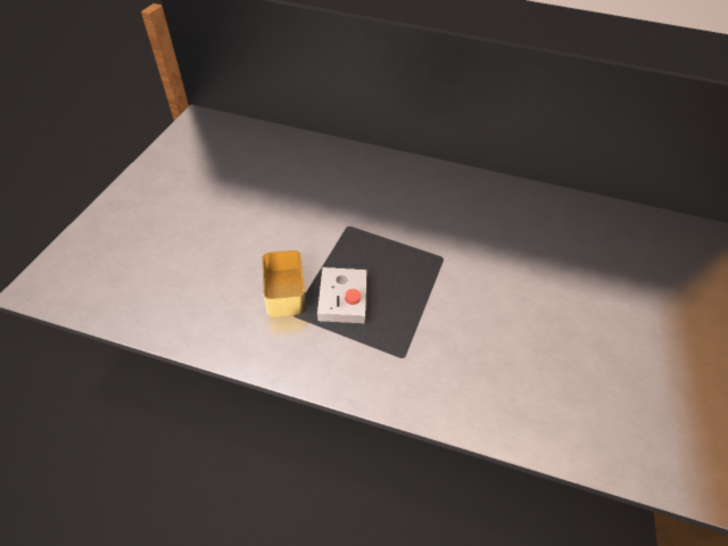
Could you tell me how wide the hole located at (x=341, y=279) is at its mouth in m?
0.03

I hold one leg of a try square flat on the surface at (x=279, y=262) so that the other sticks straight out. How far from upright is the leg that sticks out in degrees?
90

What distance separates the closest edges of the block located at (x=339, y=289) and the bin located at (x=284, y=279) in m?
0.03

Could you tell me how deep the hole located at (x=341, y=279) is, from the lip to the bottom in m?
0.02

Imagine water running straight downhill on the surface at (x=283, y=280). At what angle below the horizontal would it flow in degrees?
0

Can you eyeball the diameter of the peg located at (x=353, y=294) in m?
0.04

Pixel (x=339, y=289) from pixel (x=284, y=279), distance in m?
0.16

